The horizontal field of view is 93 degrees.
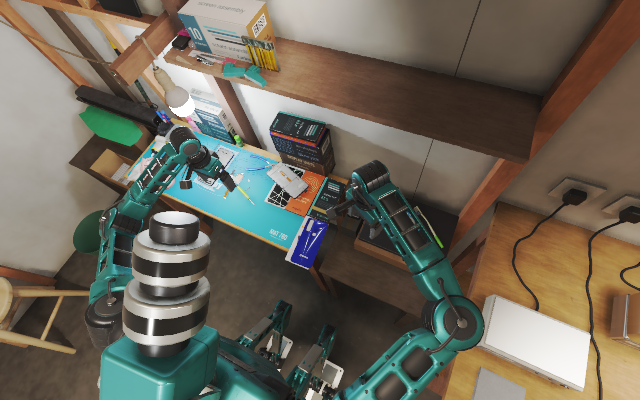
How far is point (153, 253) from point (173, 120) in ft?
3.931

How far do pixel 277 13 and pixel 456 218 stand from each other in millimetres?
829

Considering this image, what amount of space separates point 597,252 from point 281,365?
4.273 feet

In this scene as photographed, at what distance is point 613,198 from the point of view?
721 millimetres

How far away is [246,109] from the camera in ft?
3.710

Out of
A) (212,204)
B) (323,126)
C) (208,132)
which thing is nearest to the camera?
(323,126)

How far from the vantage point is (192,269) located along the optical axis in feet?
1.208

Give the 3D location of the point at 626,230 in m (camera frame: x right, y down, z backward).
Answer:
(0.792, 0.079, -0.791)

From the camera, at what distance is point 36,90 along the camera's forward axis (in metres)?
1.480

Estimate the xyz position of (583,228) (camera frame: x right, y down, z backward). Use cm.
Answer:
(73.5, 8.0, -85.4)

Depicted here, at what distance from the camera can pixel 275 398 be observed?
1.567ft

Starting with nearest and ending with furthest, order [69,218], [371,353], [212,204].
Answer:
1. [212,204]
2. [371,353]
3. [69,218]

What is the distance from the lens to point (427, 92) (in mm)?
623

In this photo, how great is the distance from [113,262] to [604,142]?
1.080 metres

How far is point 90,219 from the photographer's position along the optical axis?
5.664 feet

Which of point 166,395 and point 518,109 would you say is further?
point 518,109

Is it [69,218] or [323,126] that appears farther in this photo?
[69,218]

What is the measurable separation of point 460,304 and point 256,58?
2.114 ft

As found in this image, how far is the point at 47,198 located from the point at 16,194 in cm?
14.2

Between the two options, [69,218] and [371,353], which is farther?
[69,218]

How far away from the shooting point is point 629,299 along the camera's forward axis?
28.17 inches

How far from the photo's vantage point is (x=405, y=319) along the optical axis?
120.5cm

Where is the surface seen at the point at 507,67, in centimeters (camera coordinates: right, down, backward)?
(35.0, -24.7, -57.1)
